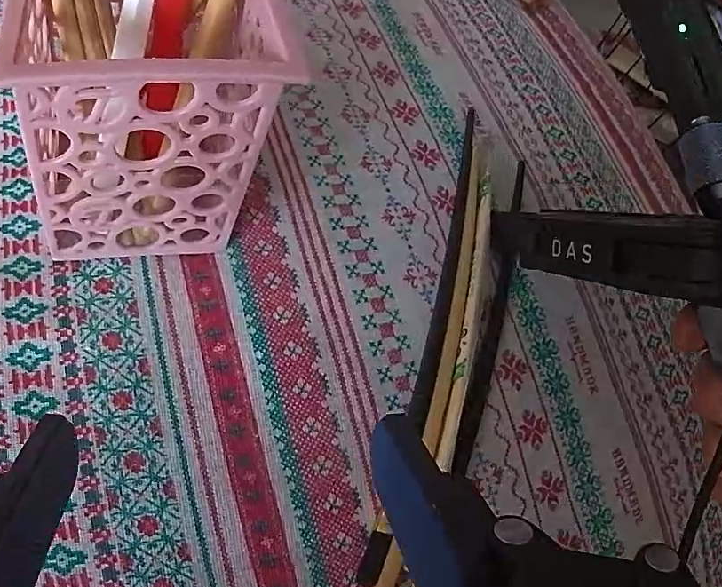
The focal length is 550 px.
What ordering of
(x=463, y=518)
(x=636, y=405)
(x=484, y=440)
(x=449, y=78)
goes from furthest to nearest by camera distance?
(x=449, y=78) > (x=636, y=405) > (x=484, y=440) > (x=463, y=518)

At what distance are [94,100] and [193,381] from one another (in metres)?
0.105

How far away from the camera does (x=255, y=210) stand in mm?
224

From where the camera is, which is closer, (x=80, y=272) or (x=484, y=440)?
(x=80, y=272)

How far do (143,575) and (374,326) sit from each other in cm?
13.0

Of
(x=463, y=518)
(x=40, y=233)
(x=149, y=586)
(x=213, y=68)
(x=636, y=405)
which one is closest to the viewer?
(x=463, y=518)

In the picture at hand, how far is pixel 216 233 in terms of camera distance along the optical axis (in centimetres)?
19.5

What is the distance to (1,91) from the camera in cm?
19.5

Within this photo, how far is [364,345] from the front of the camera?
0.717 ft

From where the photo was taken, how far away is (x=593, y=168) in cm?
33.8

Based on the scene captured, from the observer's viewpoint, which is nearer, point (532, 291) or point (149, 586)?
point (149, 586)

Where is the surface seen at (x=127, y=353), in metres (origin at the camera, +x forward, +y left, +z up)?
(0.179, 0.082, -0.022)

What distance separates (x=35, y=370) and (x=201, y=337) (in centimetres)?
6.2

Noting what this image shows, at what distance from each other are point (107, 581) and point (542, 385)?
0.656 feet

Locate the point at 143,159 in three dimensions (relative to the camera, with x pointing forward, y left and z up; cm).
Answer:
(14.6, 6.2, 4.0)

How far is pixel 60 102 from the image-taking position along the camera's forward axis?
0.369 ft

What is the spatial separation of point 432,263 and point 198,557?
15.9 cm

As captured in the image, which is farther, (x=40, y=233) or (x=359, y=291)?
(x=359, y=291)

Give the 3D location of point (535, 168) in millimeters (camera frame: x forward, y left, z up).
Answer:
(310, -108, 72)

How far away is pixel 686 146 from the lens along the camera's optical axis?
0.148 meters

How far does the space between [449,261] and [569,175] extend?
13.2cm

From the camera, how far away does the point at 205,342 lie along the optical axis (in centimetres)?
19.3

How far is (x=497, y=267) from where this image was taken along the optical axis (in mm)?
261
